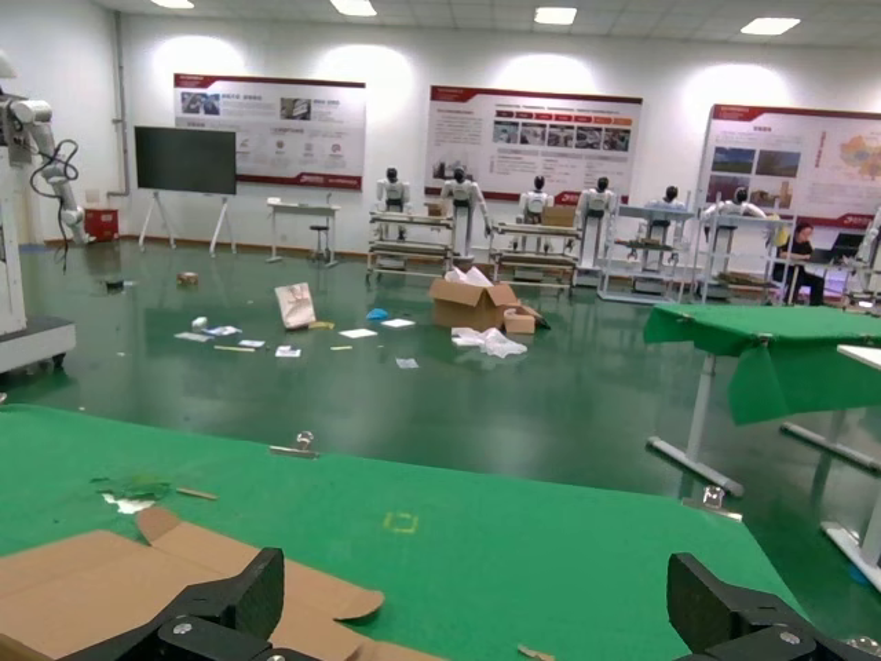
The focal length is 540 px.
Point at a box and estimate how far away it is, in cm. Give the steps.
Pixel: (463, 306)
Edges: (434, 302), (504, 309)
Apparent size = sqrt((504 - 434)**2 + (309 - 302)**2) = 70 px
Actual size ~ 59.5 cm
Depth = focal length * actual size / apparent size = 540 * 59.5 / 70 = 459.0 cm
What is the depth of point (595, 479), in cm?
238.4
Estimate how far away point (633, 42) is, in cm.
640.8
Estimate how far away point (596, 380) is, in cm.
356.3
